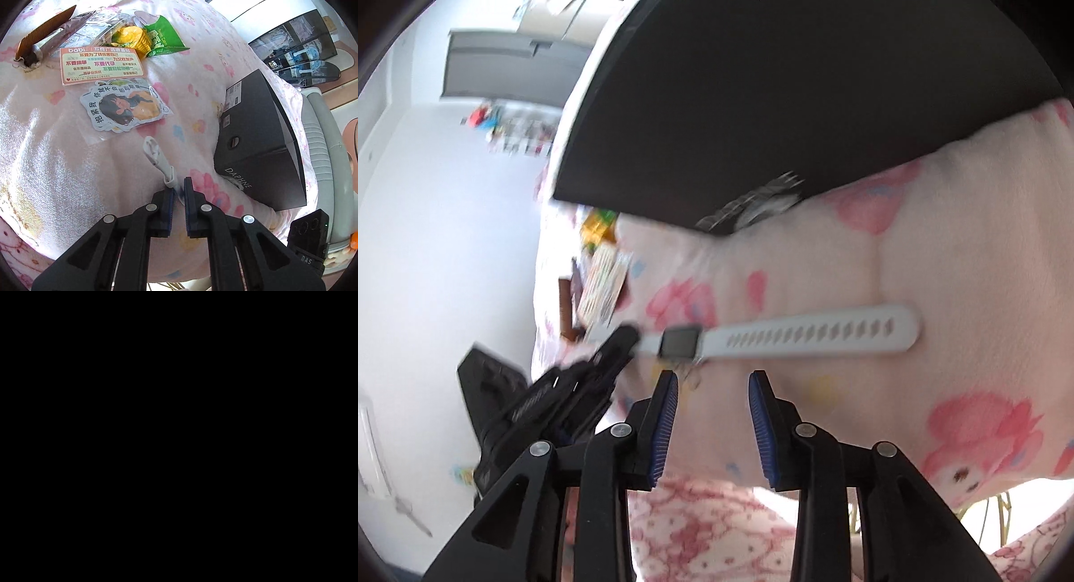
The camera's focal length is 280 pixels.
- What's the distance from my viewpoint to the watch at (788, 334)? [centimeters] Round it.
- Approximately 11 cm
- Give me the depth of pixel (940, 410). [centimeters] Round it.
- Approximately 6 cm
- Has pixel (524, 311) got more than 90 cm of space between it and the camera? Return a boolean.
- True
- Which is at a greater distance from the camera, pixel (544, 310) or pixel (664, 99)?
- Pixel (544, 310)
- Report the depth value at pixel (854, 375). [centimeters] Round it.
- Approximately 9 cm
